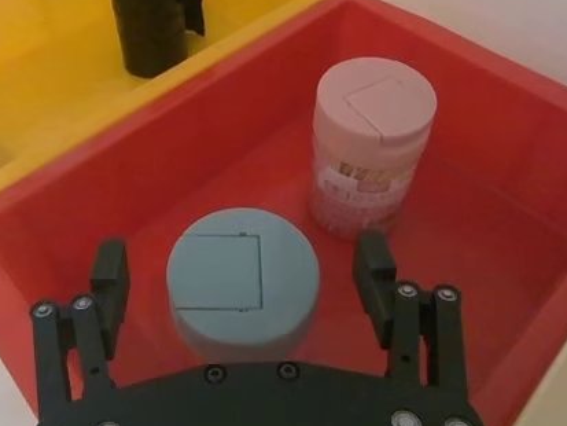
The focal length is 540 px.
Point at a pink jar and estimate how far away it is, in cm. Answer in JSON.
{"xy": [369, 143], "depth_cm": 21.2}
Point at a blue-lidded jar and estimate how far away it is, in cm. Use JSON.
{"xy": [242, 279], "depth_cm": 16.8}
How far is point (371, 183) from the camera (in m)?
0.229
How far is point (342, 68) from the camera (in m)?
0.234
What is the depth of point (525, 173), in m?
0.261
